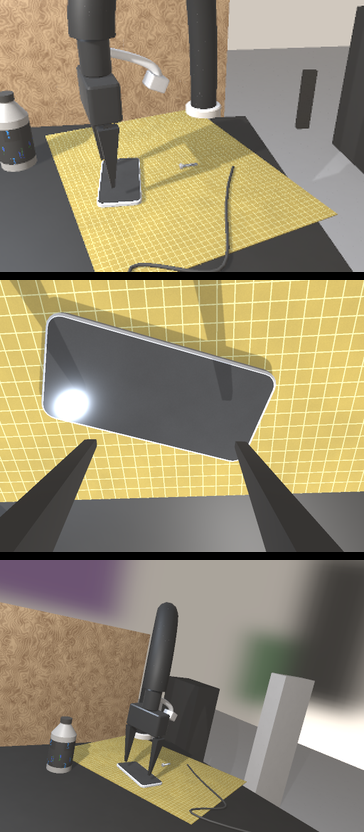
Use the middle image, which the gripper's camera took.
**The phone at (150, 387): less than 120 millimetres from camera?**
No

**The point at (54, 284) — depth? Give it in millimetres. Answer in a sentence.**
From the viewpoint of this photo, the point at (54, 284) is 155 millimetres away.

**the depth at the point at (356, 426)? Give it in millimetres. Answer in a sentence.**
The point at (356, 426) is at a depth of 191 millimetres.

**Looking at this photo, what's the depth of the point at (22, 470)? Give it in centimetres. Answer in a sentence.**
Looking through the camera, the point at (22, 470) is about 21.2 centimetres away.

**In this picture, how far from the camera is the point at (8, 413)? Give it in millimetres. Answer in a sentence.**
The point at (8, 413) has a depth from the camera of 191 millimetres.

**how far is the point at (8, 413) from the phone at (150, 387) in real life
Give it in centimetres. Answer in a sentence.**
Taking depth into account, the phone at (150, 387) and the point at (8, 413) are 10.9 centimetres apart.

